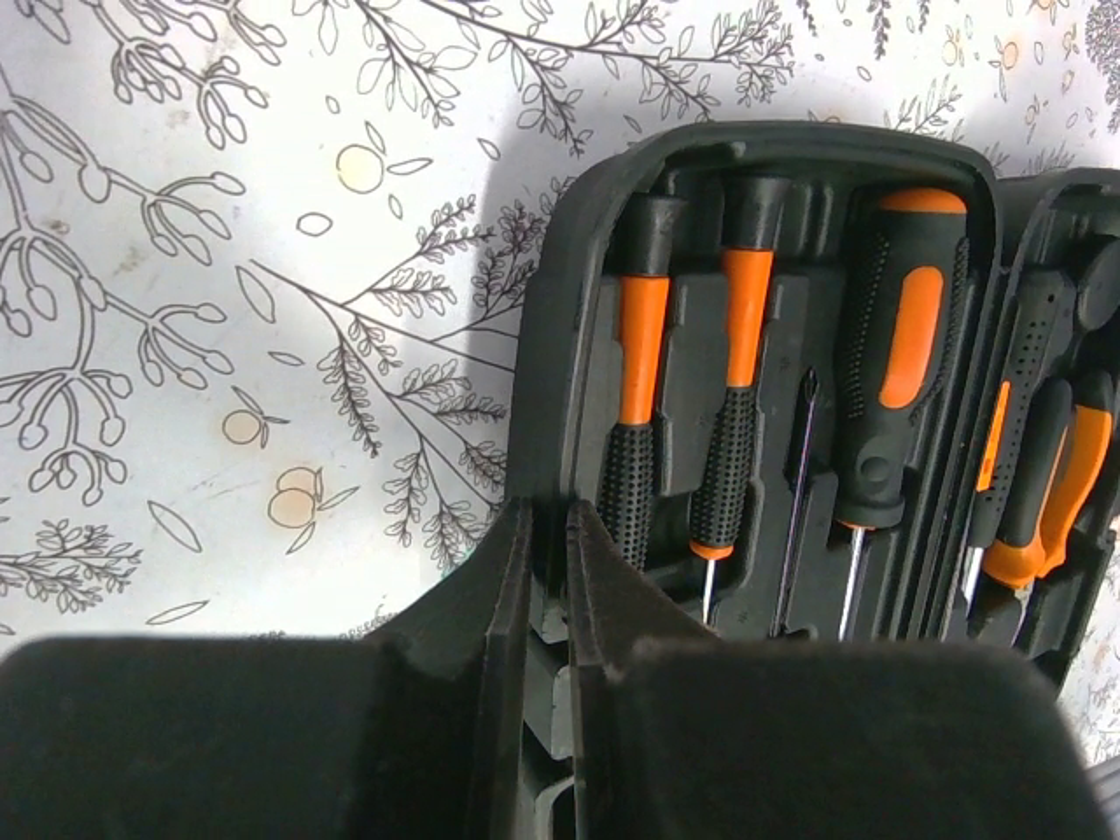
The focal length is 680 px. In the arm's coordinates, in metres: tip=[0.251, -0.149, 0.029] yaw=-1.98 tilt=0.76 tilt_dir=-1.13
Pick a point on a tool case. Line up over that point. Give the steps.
Tool case: at (1068, 245)
Spot straight below the gripper: (503, 481)
Gap right in the picture: about 0.231 m
Gap up in the picture: about 0.050 m
Picture right, in the arm's axes = (cos(yaw), sin(yaw)) = (cos(-1.98), sin(-1.98)) = (-0.398, -0.917)
Picture up, in the arm's axes = (-sin(yaw), cos(yaw)) = (0.917, -0.398)
Move = gap right * picture right + gap up * picture up = 0.231 * (-0.398, -0.917) + 0.050 * (0.917, -0.398) = (-0.046, -0.232) m
Target = tip + move = (0.251, -0.149) + (-0.046, -0.232) = (0.205, -0.381) m
Distance to move = sqrt((-0.046)^2 + (-0.232)^2) = 0.237 m
Lined up to begin with (within 0.02 m)? 0.237 >= 0.02, so no
